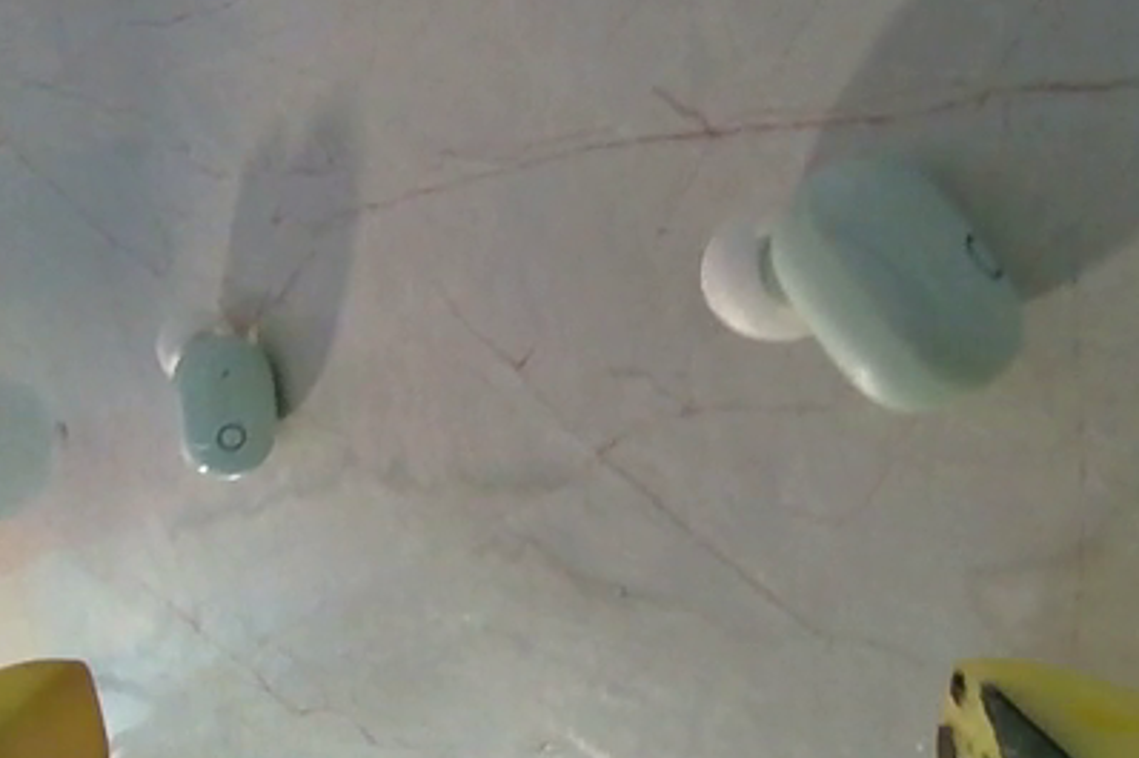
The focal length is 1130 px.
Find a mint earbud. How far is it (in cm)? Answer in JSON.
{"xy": [891, 276], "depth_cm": 8.6}
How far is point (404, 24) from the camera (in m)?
0.137
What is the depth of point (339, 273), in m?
0.156
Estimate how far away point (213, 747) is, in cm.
21.5
